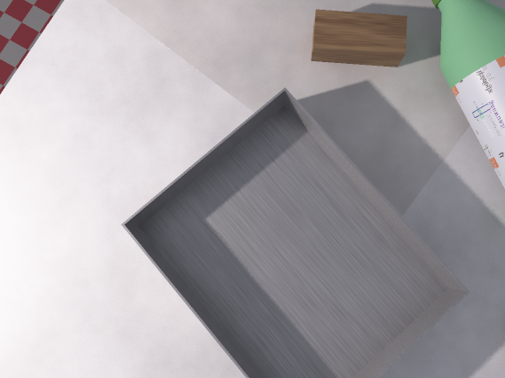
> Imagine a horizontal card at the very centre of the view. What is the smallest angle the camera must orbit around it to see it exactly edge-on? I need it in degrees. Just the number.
82
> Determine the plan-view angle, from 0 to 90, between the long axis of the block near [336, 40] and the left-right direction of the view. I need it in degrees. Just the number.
5
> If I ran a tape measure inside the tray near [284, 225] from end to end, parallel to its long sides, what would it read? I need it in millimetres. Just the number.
186
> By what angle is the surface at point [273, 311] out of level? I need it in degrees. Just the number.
0
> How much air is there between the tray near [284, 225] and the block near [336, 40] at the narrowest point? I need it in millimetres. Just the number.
41
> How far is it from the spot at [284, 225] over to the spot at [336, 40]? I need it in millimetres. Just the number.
145
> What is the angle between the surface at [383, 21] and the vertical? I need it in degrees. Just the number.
90
